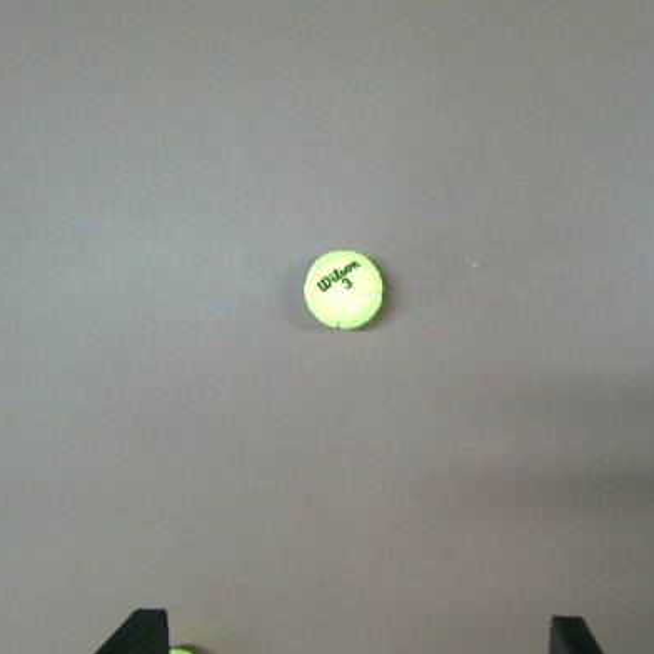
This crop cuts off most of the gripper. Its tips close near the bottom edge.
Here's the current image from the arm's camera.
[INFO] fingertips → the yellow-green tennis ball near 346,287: 42.0cm.
